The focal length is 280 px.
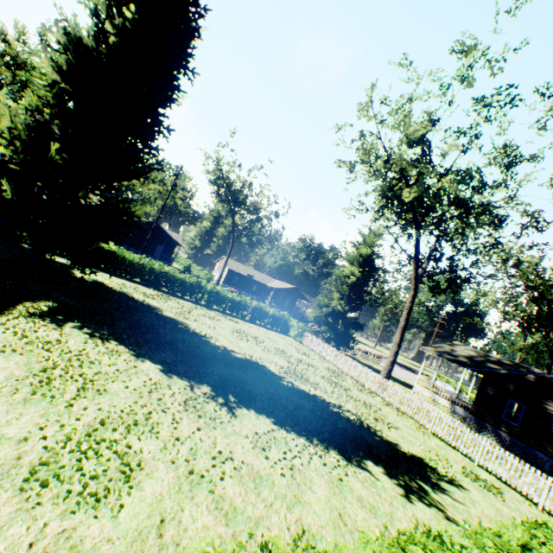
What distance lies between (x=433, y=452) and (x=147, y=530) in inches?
536

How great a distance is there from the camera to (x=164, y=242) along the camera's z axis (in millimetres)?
52062

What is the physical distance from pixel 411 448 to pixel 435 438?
445 cm

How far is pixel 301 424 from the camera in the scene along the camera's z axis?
9922mm

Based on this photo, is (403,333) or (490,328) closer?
(403,333)

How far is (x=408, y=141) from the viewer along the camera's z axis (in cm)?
1900

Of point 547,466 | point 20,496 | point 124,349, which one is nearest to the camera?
point 20,496

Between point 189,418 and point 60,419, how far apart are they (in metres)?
2.90

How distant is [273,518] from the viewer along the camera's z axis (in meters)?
5.34

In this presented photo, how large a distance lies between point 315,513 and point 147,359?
697cm

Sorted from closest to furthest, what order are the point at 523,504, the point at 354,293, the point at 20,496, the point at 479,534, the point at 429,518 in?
the point at 20,496 < the point at 479,534 < the point at 429,518 < the point at 523,504 < the point at 354,293

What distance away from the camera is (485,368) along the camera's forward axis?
2236 centimetres

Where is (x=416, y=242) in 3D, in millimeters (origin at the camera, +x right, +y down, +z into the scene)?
(10942, -2660, 21547)

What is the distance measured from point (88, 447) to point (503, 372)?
2747cm

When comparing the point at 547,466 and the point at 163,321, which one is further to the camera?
the point at 547,466

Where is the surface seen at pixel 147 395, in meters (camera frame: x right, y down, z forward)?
(-3.56, 3.27, 7.61)

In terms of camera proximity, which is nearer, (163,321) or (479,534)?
(479,534)

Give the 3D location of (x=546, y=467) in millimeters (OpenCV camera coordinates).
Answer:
(17715, 12557, 18141)

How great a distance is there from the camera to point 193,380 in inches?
381

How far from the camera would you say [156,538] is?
13.4ft

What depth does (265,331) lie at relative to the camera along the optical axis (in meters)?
27.0

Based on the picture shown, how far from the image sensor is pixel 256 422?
28.4 feet

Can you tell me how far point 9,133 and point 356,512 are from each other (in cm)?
1756
